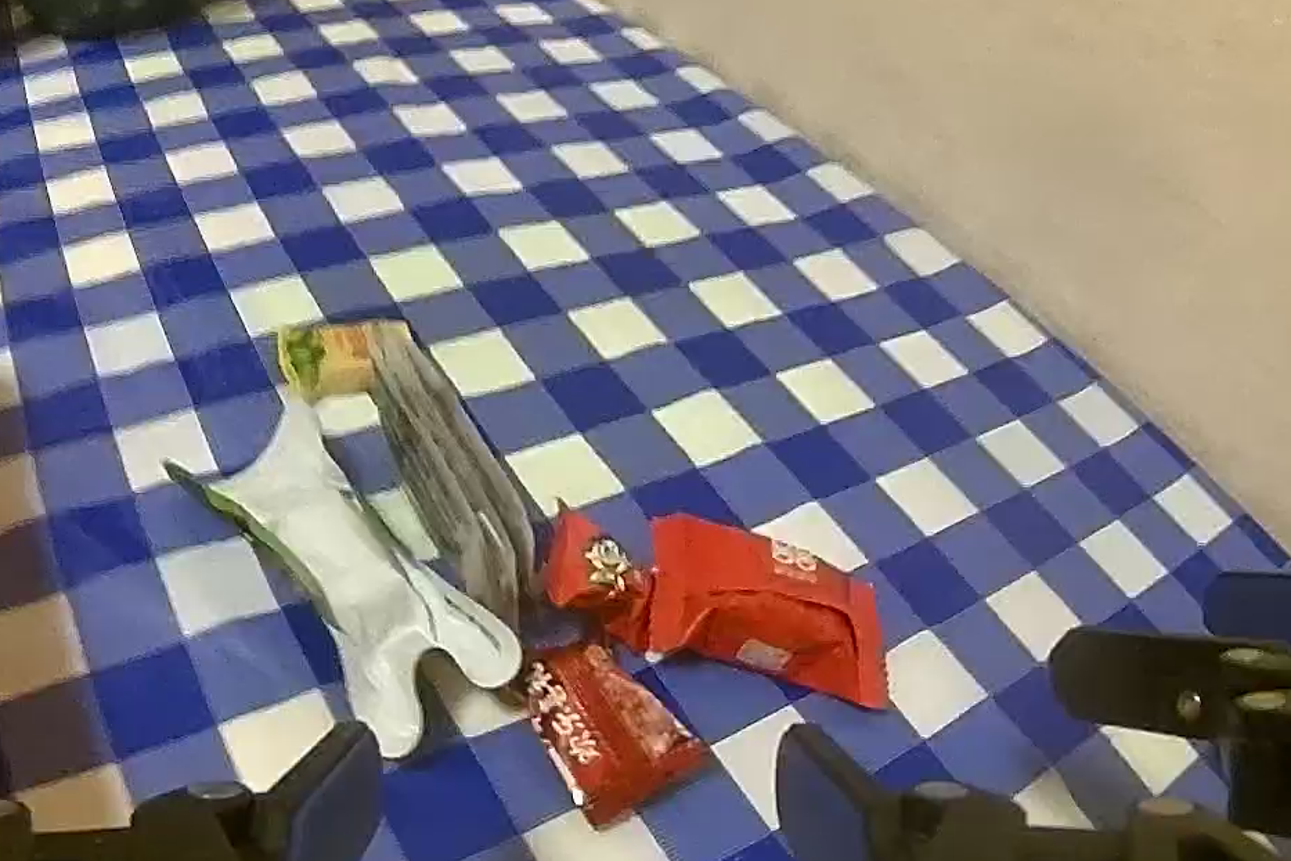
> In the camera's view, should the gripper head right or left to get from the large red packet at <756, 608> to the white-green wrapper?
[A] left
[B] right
A
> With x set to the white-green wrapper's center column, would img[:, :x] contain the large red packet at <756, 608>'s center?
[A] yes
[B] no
B
